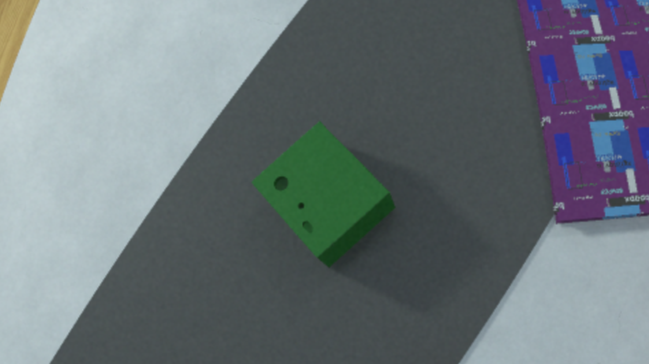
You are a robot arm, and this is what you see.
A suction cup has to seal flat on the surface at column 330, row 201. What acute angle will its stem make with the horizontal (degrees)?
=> ~90 deg
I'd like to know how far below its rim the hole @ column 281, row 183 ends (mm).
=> ~5mm
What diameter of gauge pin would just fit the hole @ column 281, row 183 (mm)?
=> ~11mm
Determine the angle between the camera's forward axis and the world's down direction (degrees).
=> ~22 deg
